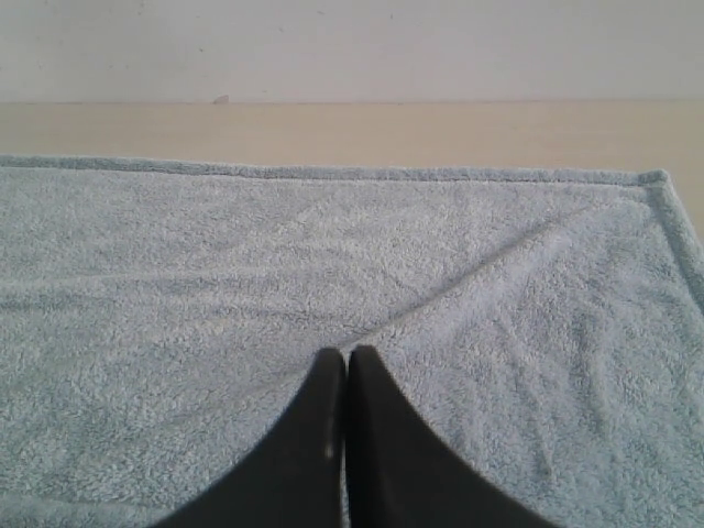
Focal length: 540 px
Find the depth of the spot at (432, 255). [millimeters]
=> 405 millimeters
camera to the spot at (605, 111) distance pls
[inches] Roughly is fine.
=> 24 inches
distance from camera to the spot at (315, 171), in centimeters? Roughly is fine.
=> 51 centimeters
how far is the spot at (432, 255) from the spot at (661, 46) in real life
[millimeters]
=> 391 millimeters
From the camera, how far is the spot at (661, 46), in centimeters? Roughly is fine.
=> 58 centimeters
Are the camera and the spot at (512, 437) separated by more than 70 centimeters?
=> No
